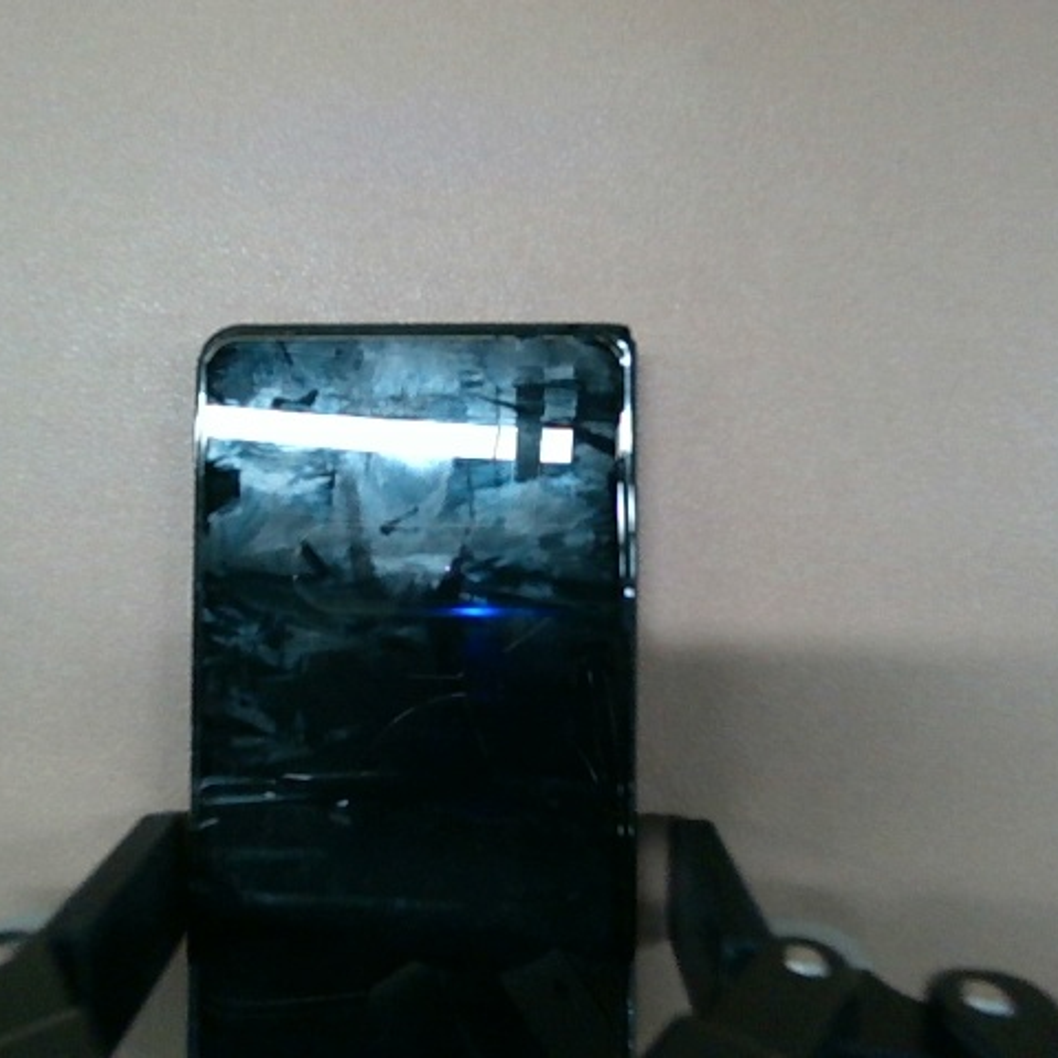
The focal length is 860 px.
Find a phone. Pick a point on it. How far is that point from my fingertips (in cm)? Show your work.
Where the fingertips would meet: pixel (436, 843), depth ≈ 16.4 cm
Phone: pixel (415, 530), depth ≈ 14.0 cm
Forward = object depth - fingertip depth = 14.0 - 16.4 = -2.4 cm
Right of the fingertips ≈ -0.2 cm
Down from the fingertips ≈ -6.0 cm
Distance = sqrt(forward^2 + right^2 + down^2) = sqrt((-2.4)^2 + (-0.2)^2 + (-6.0)^2) = 6.5 cm
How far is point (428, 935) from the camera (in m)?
0.137
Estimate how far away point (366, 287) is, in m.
0.152
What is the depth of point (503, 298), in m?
0.152
